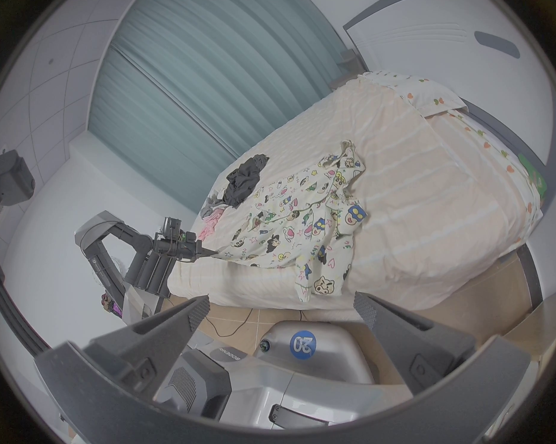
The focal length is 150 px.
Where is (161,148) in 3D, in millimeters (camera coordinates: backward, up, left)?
(-1772, 1068, 1702)

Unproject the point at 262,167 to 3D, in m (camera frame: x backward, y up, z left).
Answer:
(-0.969, 0.357, 0.099)

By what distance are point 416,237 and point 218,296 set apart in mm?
708

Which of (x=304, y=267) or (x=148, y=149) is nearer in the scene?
(x=304, y=267)

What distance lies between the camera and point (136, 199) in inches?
77.98

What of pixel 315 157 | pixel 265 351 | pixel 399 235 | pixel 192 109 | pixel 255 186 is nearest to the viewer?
pixel 399 235

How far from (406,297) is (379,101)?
0.606 m

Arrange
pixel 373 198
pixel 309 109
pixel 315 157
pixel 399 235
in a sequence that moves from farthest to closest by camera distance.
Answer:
1. pixel 309 109
2. pixel 315 157
3. pixel 373 198
4. pixel 399 235

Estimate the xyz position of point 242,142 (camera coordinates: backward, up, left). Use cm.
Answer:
(-176.0, 99.3, 44.5)

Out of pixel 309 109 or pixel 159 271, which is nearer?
pixel 309 109

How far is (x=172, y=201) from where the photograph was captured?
252.8 centimetres

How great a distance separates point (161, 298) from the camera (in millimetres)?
2181

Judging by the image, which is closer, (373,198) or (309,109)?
(373,198)

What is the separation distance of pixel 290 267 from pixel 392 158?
42.5cm

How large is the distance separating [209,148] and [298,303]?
2087 millimetres

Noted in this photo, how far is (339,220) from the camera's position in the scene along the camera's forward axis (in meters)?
0.334

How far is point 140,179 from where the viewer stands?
2093 millimetres

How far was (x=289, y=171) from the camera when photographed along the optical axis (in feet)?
2.294

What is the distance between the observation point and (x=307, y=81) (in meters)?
1.180

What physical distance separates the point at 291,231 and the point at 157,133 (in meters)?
2.375

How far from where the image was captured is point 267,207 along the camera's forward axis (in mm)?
648

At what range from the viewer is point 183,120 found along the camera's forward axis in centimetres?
149.9

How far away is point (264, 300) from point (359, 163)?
52.0cm
